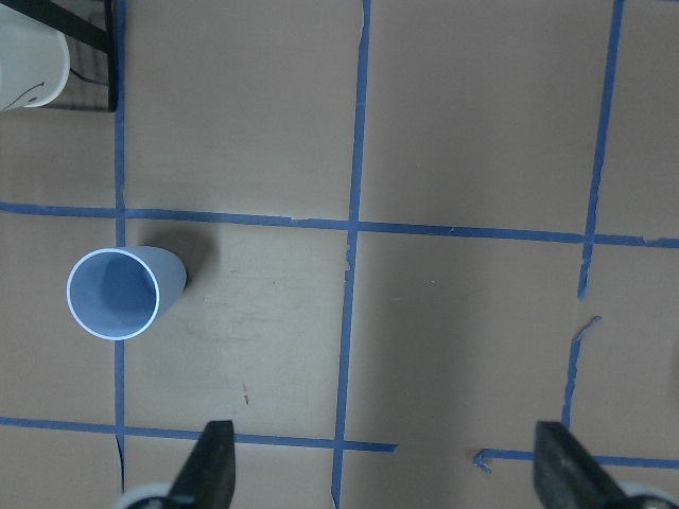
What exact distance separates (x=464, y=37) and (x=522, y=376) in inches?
13.76

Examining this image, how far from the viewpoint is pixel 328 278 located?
0.51 meters

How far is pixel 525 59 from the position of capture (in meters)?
0.48

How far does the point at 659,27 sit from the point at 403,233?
1.035 ft

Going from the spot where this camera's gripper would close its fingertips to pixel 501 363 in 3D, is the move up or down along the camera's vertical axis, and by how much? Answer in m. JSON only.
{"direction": "down", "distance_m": 0.055}

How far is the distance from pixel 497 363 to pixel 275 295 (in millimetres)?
243

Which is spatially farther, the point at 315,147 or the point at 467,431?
the point at 467,431

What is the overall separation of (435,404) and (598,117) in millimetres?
335

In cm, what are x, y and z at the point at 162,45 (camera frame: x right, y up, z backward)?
(-17.6, 20.8, -48.2)

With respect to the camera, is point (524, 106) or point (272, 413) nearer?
point (524, 106)

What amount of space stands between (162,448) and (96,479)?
3.38 inches

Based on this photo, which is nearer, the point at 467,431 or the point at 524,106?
the point at 524,106

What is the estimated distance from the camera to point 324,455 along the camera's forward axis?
534 mm

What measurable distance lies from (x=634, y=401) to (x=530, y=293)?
16.4cm

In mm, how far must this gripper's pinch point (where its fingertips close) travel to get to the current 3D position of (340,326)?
356

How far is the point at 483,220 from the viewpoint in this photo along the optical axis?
1.636 ft

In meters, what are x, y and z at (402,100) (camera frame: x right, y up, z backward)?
(0.059, 0.154, -0.485)

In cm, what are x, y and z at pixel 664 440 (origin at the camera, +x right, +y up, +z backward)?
(34.6, -19.8, -52.5)

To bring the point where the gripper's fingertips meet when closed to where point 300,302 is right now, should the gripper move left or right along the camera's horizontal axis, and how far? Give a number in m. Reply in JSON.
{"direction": "left", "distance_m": 0.056}

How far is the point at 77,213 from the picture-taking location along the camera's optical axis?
1.661 feet

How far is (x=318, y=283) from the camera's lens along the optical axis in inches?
20.09

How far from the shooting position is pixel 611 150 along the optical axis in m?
0.49

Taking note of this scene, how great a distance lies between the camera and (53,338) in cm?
52.4

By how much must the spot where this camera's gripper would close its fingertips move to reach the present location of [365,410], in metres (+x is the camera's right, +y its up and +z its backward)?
(0.012, -0.108, -0.367)

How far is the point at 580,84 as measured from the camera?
18.89 inches
